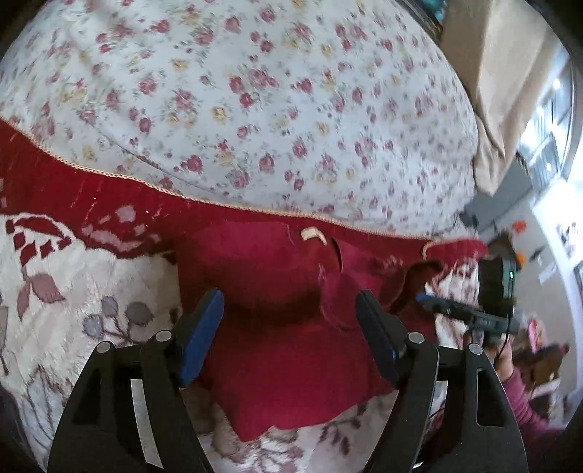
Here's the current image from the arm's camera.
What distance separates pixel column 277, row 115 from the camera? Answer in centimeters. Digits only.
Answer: 30.1
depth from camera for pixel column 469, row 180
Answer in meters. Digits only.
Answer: 0.643
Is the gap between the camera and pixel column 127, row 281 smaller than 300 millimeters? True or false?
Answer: true
